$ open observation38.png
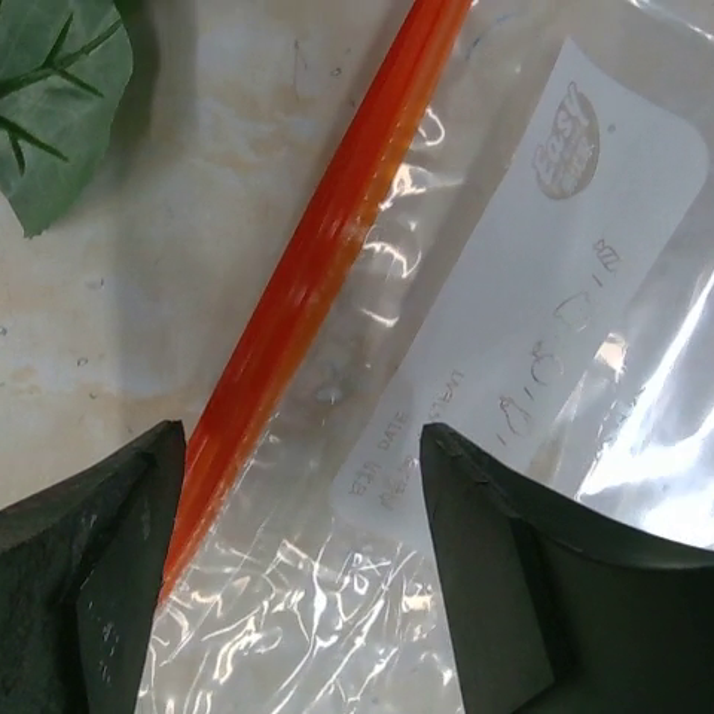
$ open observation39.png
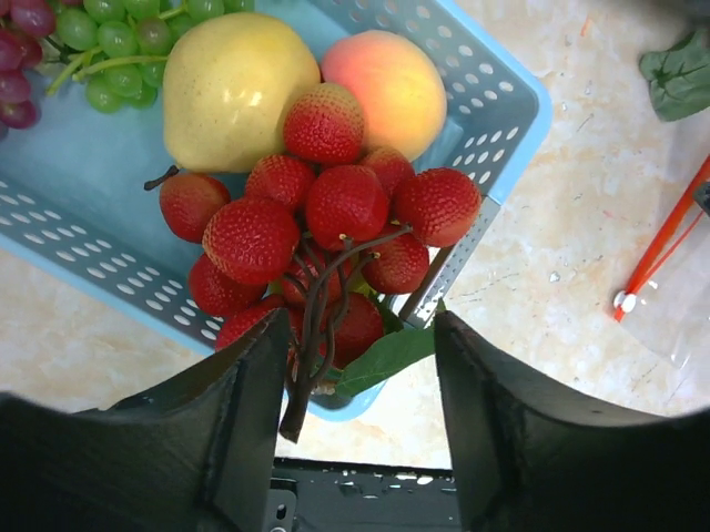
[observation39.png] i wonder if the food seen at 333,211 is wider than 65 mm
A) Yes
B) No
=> B
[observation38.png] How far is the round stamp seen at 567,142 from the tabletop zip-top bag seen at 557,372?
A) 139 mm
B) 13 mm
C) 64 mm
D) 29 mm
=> C
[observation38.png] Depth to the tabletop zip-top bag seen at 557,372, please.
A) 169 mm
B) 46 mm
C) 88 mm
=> A
